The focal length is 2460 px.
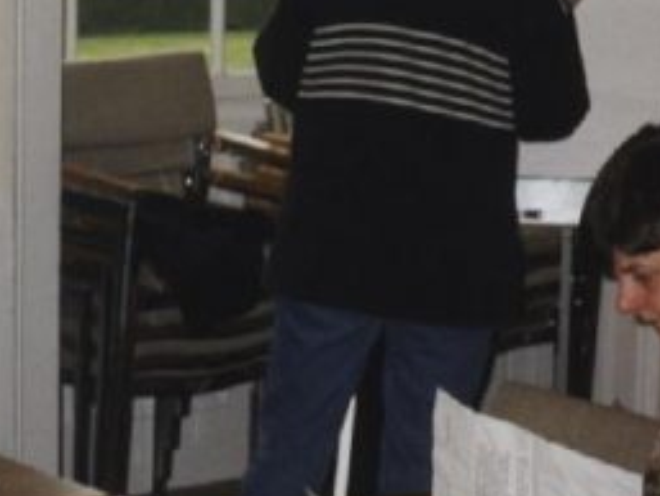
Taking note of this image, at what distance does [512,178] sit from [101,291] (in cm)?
103

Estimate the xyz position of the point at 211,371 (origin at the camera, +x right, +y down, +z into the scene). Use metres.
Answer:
(-0.22, 0.23, 4.65)

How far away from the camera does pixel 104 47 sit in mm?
4950

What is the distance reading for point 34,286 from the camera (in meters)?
4.16

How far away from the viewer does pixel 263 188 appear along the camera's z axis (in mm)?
4659

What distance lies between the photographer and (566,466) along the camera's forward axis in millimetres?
2681

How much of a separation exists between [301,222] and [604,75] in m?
0.99

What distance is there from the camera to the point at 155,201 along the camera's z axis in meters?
4.45

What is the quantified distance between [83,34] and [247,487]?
4.35 feet

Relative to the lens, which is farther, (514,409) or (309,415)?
(309,415)

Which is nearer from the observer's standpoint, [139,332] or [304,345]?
[304,345]

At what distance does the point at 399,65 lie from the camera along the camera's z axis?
3633mm

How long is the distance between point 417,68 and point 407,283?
33cm

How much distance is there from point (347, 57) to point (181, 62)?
133 centimetres

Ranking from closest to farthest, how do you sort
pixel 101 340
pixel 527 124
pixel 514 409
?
pixel 514 409
pixel 527 124
pixel 101 340

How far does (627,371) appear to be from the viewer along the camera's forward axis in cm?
504

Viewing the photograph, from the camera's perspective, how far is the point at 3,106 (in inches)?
160

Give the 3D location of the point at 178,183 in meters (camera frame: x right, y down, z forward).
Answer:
(-0.31, -0.13, 4.94)

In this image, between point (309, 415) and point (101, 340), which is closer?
point (309, 415)

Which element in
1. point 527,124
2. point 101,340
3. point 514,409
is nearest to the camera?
point 514,409

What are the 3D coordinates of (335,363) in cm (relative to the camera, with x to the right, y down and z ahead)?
(1, 18, 379)

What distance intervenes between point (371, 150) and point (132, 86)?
128 cm

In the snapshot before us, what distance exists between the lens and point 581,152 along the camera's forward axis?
4516 millimetres
